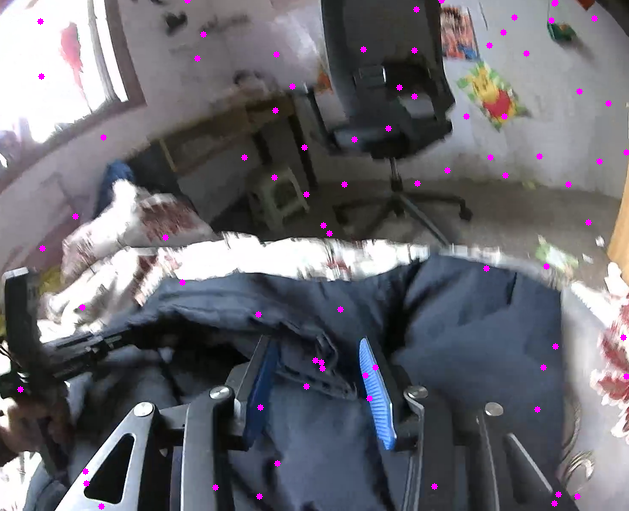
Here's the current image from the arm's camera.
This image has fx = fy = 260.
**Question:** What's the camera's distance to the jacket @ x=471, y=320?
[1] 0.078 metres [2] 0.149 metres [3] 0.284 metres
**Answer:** [2] 0.149 metres

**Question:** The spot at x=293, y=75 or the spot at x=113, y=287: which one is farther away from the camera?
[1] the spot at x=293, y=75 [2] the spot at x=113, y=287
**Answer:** [1] the spot at x=293, y=75

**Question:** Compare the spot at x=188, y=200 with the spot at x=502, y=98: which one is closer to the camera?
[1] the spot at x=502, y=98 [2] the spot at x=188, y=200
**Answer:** [2] the spot at x=188, y=200

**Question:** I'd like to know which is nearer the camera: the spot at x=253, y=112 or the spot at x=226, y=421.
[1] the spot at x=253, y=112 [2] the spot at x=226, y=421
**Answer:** [2] the spot at x=226, y=421

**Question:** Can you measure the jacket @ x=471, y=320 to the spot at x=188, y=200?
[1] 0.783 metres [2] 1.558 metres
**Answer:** [1] 0.783 metres

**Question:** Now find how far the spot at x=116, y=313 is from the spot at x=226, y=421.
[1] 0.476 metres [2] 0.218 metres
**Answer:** [1] 0.476 metres

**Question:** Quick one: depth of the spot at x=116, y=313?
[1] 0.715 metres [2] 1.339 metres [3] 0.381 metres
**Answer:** [3] 0.381 metres

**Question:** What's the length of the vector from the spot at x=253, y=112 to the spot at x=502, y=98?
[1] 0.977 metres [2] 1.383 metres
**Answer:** [2] 1.383 metres

